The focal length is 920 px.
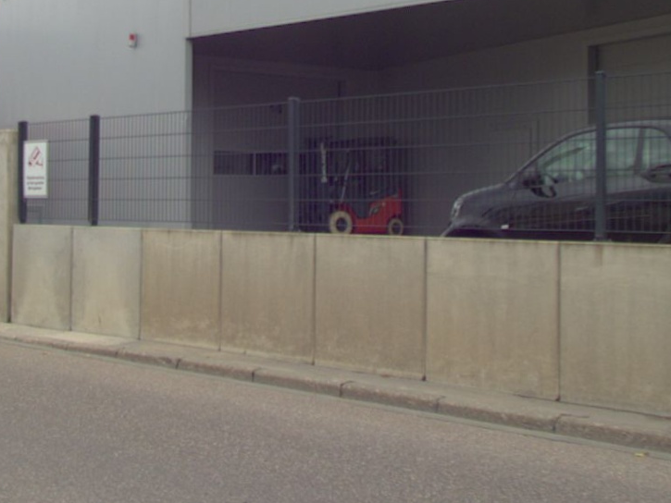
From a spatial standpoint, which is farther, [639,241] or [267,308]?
[267,308]

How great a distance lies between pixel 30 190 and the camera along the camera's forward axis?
956cm

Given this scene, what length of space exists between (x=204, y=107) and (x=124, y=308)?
35.8 feet

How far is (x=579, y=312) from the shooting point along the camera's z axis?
6.48m

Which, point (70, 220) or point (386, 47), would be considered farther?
point (386, 47)

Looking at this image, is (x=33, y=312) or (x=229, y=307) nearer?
(x=229, y=307)

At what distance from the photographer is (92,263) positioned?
8.96 metres

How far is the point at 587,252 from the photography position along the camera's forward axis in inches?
254

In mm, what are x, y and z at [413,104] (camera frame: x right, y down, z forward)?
(1668, -3186, 20726)

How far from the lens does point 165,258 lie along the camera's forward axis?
27.7 feet

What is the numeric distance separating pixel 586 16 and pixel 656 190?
10848 millimetres

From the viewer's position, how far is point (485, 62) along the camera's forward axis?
62.4 feet

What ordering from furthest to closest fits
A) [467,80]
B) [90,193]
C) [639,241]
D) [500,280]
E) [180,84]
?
[467,80], [180,84], [90,193], [500,280], [639,241]

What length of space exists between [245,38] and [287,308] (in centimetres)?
1293

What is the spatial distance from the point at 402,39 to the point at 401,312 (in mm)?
11760

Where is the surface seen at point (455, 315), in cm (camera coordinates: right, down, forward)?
(85, 44, 697)

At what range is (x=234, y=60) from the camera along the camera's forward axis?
19479mm

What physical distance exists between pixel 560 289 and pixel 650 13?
10911 mm

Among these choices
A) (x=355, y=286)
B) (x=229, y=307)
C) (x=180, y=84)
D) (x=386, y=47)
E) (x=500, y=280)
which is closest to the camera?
(x=500, y=280)

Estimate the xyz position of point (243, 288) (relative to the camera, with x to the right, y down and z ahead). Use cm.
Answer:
(-81, 32, 802)

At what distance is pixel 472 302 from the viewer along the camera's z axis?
6886 mm

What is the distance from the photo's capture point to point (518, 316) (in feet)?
22.0

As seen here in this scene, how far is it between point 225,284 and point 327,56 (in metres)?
13.7
